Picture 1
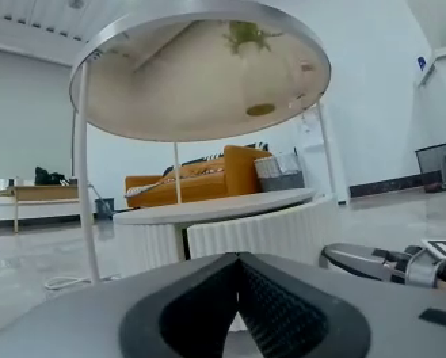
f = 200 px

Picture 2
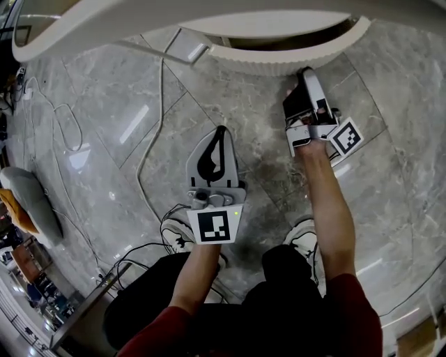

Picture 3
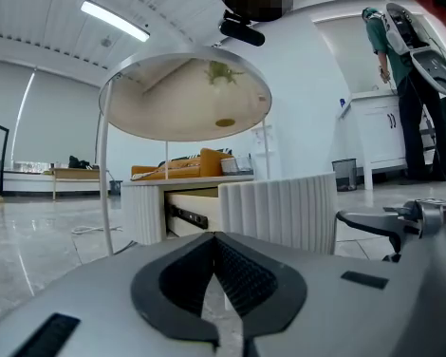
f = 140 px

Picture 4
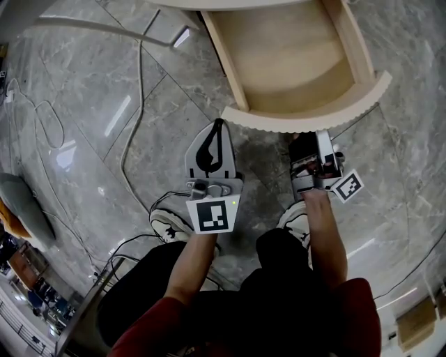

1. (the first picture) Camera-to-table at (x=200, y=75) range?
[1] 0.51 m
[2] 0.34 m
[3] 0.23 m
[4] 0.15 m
2
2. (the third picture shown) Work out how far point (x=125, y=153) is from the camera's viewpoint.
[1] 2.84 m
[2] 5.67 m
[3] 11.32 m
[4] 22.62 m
1
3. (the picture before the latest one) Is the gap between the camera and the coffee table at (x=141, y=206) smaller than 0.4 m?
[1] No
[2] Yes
2
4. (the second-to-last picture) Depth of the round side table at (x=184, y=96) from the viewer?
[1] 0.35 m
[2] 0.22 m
1
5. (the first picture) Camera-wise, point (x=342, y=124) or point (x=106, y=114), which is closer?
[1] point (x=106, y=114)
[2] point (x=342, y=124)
1
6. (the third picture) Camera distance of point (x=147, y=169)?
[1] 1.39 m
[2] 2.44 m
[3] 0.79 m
2
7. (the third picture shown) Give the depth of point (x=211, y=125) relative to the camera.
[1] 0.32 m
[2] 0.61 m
2
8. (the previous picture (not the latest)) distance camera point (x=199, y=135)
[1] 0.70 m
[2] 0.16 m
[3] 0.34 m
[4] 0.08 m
1
